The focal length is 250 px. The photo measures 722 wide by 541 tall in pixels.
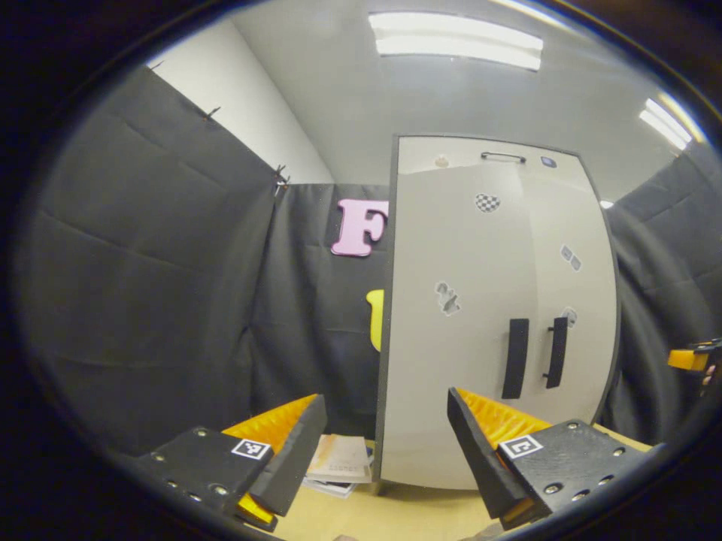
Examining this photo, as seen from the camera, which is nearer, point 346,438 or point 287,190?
point 346,438

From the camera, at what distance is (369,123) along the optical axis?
6.279 ft

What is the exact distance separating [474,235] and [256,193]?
1.14 metres

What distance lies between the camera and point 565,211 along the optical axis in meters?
0.40

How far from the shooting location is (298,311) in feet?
3.34

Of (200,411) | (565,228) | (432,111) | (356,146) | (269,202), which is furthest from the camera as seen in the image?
(356,146)

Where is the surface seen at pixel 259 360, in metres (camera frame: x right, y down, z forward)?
(-0.454, 0.444, 0.929)

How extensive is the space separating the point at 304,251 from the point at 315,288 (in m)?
0.22

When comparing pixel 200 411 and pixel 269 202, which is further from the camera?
pixel 269 202

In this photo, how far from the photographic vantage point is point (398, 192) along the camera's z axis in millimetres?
526

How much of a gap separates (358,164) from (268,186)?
5.452 feet

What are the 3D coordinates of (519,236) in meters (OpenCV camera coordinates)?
(0.328, -0.084, 0.419)

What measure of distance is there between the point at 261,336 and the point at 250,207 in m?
0.72

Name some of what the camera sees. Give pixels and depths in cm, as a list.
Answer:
- cabinet [492, 315]: 39.5 cm

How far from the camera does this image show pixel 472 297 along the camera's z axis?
41.5cm

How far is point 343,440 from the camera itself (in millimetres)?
673

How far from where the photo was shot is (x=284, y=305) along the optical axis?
1029mm

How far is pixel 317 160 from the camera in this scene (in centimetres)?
227.0
